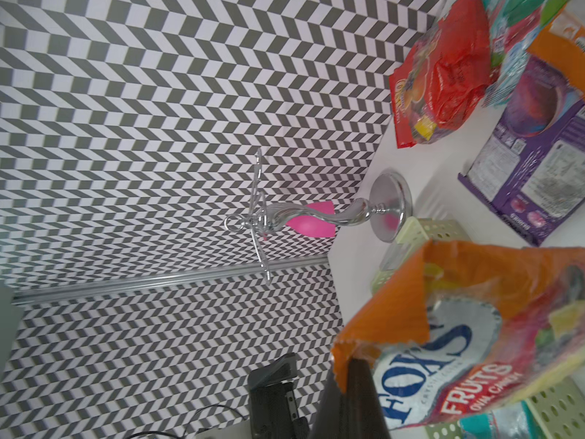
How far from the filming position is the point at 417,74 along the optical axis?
33.4 cm

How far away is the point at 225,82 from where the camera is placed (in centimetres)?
43.9

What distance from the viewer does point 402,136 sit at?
1.310 ft

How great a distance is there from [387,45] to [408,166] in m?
0.197

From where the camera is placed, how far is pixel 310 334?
0.873 meters

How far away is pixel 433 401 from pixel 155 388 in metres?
0.897

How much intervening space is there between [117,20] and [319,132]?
1.122 feet

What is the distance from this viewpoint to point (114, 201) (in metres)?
0.622

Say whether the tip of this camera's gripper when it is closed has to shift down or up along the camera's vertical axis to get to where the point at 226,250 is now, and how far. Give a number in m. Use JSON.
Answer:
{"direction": "down", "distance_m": 0.046}

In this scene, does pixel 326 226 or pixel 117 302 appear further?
pixel 117 302

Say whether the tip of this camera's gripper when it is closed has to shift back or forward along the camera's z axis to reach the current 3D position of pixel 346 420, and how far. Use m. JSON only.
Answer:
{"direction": "back", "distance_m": 0.033}

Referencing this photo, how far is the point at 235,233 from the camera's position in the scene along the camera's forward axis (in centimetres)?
80.8

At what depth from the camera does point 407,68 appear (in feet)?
1.231

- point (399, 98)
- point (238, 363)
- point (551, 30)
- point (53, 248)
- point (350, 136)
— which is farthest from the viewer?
point (238, 363)

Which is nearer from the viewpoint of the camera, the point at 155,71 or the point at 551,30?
the point at 551,30

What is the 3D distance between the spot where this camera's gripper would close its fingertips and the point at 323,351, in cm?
85.8

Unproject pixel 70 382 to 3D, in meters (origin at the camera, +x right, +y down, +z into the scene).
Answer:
(-0.599, 0.419, 0.764)

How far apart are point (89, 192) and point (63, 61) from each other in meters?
0.268

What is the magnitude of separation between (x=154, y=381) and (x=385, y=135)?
2.960 ft

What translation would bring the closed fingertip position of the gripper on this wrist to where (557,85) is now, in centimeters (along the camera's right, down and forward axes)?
(23.9, -17.7, 11.1)

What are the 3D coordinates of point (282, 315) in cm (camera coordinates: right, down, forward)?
(-2.7, 32.7, 89.7)

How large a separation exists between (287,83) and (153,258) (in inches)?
26.24

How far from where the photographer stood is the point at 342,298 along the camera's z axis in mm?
764

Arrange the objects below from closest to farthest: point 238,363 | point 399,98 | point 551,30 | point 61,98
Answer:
point 551,30
point 399,98
point 61,98
point 238,363

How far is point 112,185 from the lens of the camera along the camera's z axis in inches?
23.03

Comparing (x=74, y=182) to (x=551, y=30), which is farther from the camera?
(x=74, y=182)

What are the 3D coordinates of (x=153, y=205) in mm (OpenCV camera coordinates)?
(-324, -30, 650)
